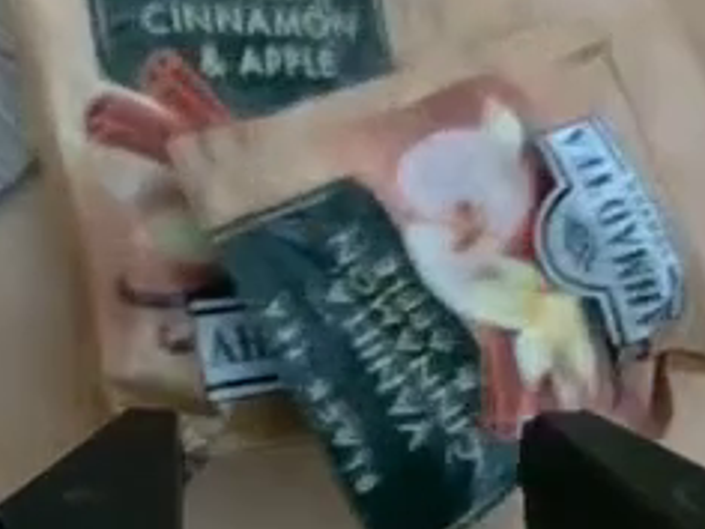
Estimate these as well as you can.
camera depth of the point at (117,186) (centimeters): 12
the point at (192,345) camera depth (centimeters): 11
the point at (82,127) depth estimate (centimeters): 12
camera depth of the point at (261,19) (centimeters): 13
the point at (94,252) camera depth (centimeters): 12
the point at (592,127) depth (from camera) (centimeters): 14
the point at (156,300) depth (centimeters): 11
the point at (94,252)–the point at (592,127) distance (centimeters): 7
